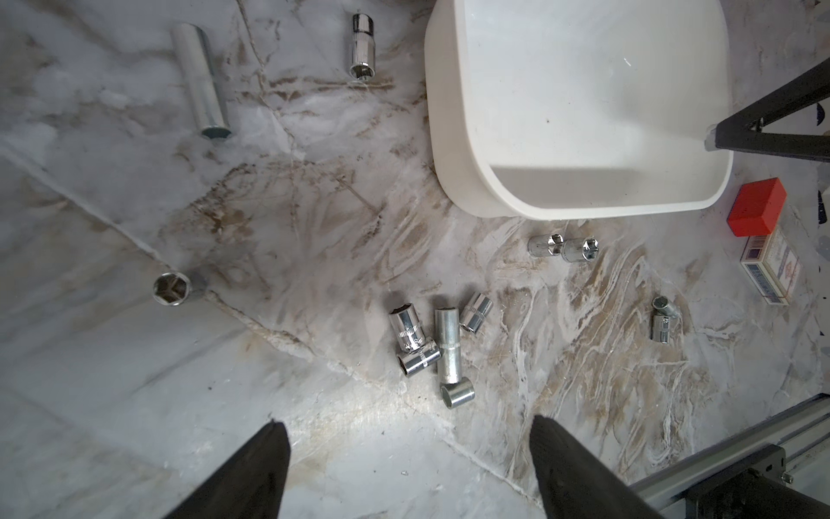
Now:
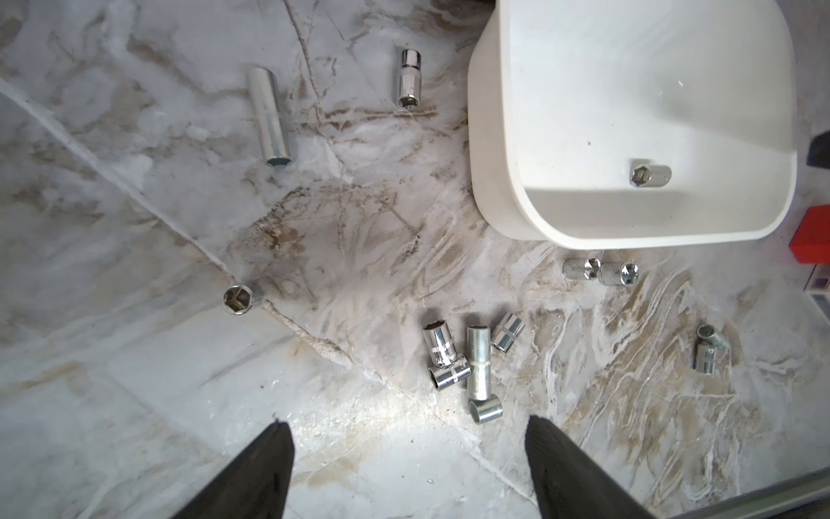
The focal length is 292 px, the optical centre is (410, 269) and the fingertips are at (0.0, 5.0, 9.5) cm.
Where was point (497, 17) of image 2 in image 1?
out of view
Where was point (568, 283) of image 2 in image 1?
[533, 261]
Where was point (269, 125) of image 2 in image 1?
[201, 90]
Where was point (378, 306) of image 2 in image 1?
[339, 292]
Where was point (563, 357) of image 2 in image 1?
[532, 334]
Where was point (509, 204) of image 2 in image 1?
[473, 179]
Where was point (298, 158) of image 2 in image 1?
[239, 131]
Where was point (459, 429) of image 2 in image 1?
[431, 416]
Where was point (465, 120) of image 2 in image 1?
[424, 95]
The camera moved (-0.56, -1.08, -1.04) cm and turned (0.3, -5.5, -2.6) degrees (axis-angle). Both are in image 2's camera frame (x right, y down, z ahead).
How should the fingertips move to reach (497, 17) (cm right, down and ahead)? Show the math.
Match in image 1: out of view, so can't triangulate
Estimated depth ≈ 15.0 cm
Right of the camera ≈ 4.5 cm
Down from the camera ≈ -12.2 cm
From the fingertips = (right, down, depth) − fingertips = (4.5, -12.2, 15.0) − (0.0, 5.0, 9.5) = (4.5, -17.2, 5.5) cm
Between the fingers? no
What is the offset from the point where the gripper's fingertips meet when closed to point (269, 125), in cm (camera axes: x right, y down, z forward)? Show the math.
Match in image 1: (201, 90)
Lens distortion: small
With the camera's turn undone = (201, 90) rotated by (-0.3, 5.5, 2.6) degrees = (249, 94)
Shift in y = 94 − 125 = -31 px
Pixels from centre = 94 − 269 = -175 px
Depth = (focal length × move down − pixels from centre × move ahead) / shift = (292 × (-1.08) − (-175) × (-1.04)) / (-31) = (-315.36 − 182) / (-31) = -497.36 / (-31) = 16.0 cm
Right of the camera ≈ -7.7 cm
Down from the camera ≈ -7.4 cm
From the fingertips = (right, down, depth) − fingertips = (-7.7, -7.4, 16.0) − (0.0, 5.0, 9.5) = (-7.7, -12.4, 6.5) cm
Between the fingers? no
